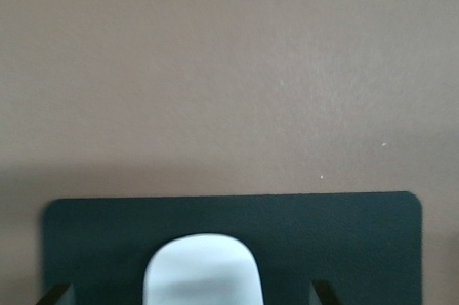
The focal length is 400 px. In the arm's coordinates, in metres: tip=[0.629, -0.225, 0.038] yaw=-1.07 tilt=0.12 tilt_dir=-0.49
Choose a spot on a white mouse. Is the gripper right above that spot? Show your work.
White mouse: pixel (204, 304)
Spot straight below the gripper: (192, 260)
Offset right in the image ~ 0.006 m
Offset up in the image ~ -0.020 m
Image right, in the arm's axes = (cos(yaw), sin(yaw)) = (cos(-1.07), sin(-1.07)) = (0.480, -0.877)
Image up, in the arm's axes = (-sin(yaw), cos(yaw)) = (0.877, 0.480)
Move = offset right * image right + offset up * image up = 0.006 * (0.480, -0.877) + (-0.020) * (0.877, 0.480) = (-0.015, -0.015) m
Goal = tip + move = (0.629, -0.225) + (-0.015, -0.015) = (0.614, -0.240) m
Length of the move = sqrt((-0.015)**2 + (-0.015)**2) = 0.021 m
Lined up (within 0.02 m)? 0.021 >= 0.02, so no
